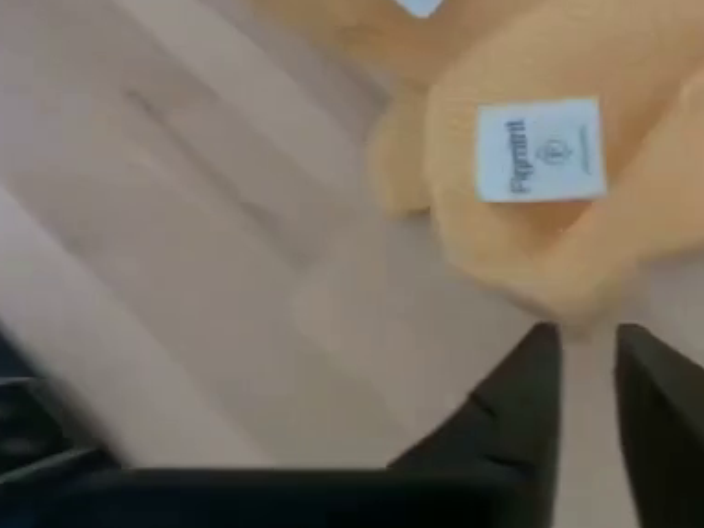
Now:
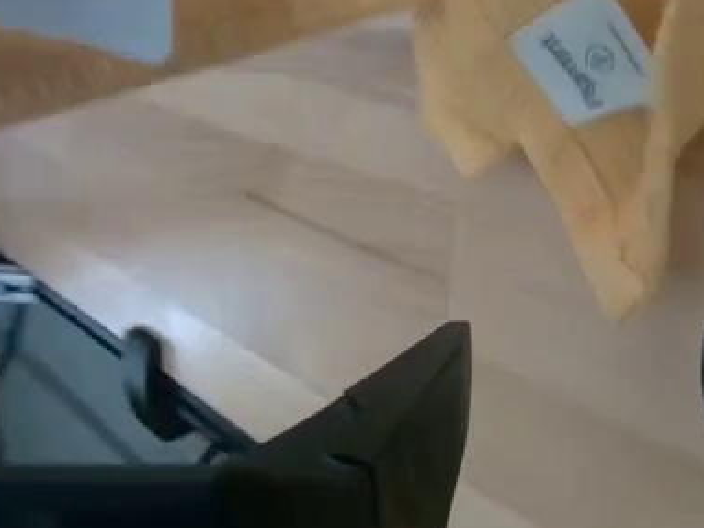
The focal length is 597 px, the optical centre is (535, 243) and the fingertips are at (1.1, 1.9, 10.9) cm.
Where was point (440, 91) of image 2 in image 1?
[394, 142]
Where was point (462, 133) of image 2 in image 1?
[389, 180]
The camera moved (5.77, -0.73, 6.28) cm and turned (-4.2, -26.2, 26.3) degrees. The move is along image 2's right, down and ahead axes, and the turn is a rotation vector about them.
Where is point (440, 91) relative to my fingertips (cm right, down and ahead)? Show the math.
Same point in image 1: (394, 142)
Lens distortion: small
With the camera's turn undone = (394, 142) rotated by (4.2, 26.2, -26.3) degrees = (622, 110)
Shift in x = 622 - 440 = 182 px
Pixels from centre = 622 - 535 = 87 px
Depth = (focal length × move right - pixels from centre × move ahead) / shift = (597 × 5.77 - 87 × 6.28) / 182 = (3444.69 - 546.36) / 182 = 2898.33 / 182 = 15.9 cm
Right of the camera = (x - centre x) × depth / focal length = (440 - 535) × 15.9 / 597 = -2.5 cm
Down from the camera = (y - centre y) × depth / focal length = (91 - 243) × 15.9 / 597 = -4.0 cm
Offset = (right, down, depth) - fingertips = (-2.5, -4.0, 15.9) - (1.1, 1.9, 10.9) = (-3.6, -5.9, 5.0) cm
Would the fingertips close on that exact spot? no
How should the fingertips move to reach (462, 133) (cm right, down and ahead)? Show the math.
Same point in image 1: (389, 180)
Lens distortion: small
With the camera's turn undone = (389, 180) rotated by (4.2, 26.2, -26.3) degrees = (634, 146)
Shift in x = 634 - 462 = 172 px
Pixels from centre = 634 - 535 = 99 px
Depth = (focal length × move right - pixels from centre × move ahead) / shift = (597 × 5.77 - 99 × 6.28) / 172 = (3444.69 - 621.72) / 172 = 2822.97 / 172 = 16.4 cm
Right of the camera = (x - centre x) × depth / focal length = (462 - 535) × 16.4 / 597 = -2.0 cm
Down from the camera = (y - centre y) × depth / focal length = (133 - 243) × 16.4 / 597 = -3.0 cm
Offset = (right, down, depth) - fingertips = (-2.0, -3.0, 16.4) - (1.1, 1.9, 10.9) = (-3.1, -4.9, 5.5) cm
Would the fingertips close on that exact spot? no
